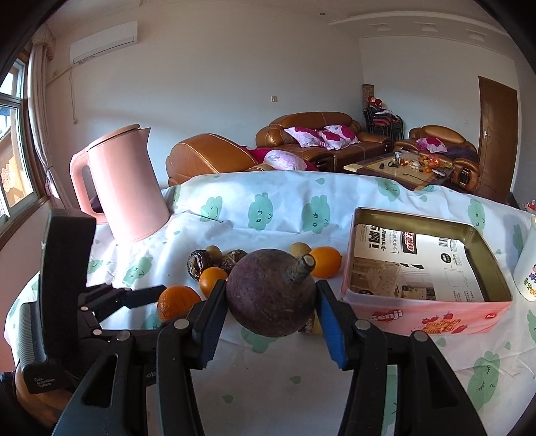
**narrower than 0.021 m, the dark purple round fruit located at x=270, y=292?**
No

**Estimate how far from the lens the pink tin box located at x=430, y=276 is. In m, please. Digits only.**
0.192

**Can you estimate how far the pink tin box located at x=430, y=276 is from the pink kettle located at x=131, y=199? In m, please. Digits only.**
0.488

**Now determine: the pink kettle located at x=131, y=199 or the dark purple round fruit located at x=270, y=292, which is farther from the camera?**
pink kettle

